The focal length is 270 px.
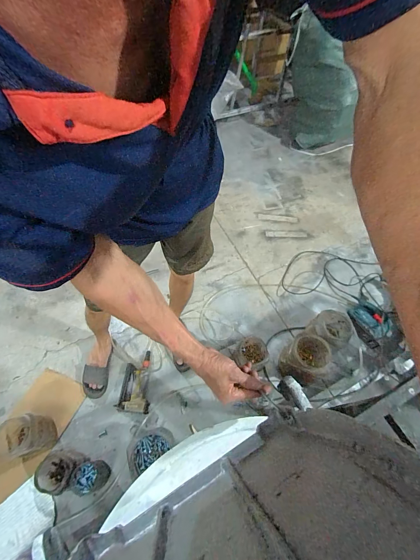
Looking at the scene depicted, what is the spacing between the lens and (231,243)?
1.623 meters

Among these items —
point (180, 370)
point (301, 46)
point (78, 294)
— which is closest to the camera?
point (180, 370)

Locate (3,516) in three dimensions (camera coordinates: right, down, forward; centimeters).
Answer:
(-71.5, 82.0, 92.0)

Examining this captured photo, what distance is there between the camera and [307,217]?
5.818 ft

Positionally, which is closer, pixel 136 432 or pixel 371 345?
pixel 136 432

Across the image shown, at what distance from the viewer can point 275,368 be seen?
1.199 meters

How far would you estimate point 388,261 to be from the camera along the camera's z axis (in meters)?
0.144

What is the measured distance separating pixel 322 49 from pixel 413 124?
2167mm

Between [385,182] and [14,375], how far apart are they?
1.521 meters

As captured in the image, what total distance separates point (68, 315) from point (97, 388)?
1.367 ft

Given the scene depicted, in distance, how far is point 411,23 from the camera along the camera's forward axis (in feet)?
0.520

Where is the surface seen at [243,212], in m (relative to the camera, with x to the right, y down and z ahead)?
(0.225, -0.451, 1.774)

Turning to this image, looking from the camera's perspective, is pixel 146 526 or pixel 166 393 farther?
pixel 166 393

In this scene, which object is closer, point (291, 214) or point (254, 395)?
point (254, 395)

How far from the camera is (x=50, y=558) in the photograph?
34.3 centimetres

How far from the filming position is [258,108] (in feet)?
7.477

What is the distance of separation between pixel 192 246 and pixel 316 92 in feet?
6.116

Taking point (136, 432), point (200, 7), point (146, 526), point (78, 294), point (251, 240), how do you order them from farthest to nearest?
point (251, 240)
point (78, 294)
point (136, 432)
point (146, 526)
point (200, 7)

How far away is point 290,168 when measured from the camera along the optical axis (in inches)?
80.22

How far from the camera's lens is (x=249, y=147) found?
214.3cm

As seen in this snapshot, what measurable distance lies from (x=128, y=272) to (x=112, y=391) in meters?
0.968

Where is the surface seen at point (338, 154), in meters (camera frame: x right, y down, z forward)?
(1.017, -0.996, 2.110)

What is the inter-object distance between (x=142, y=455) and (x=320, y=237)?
4.884 feet
